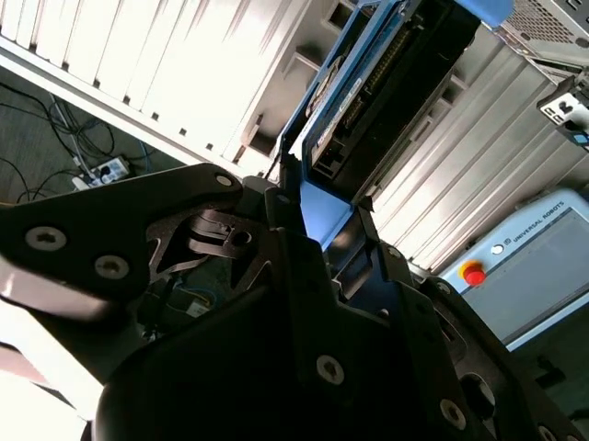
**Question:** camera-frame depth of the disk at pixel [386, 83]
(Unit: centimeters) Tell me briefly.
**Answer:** Somewhere near 12 centimetres.

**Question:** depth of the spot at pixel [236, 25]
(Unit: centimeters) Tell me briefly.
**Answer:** Somewhere near 42 centimetres.

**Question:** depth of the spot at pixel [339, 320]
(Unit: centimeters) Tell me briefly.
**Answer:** Somewhere near 8 centimetres.

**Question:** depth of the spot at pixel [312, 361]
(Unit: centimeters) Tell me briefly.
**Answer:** Somewhere near 7 centimetres.

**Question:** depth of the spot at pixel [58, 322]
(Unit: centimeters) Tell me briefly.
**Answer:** Somewhere near 6 centimetres.

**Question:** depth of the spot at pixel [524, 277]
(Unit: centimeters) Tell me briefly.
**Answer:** Somewhere near 56 centimetres.

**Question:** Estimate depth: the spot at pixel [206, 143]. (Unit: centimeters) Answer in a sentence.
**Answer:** That's 49 centimetres.

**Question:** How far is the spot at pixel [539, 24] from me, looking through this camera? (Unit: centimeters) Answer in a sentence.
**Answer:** I'd estimate 31 centimetres.

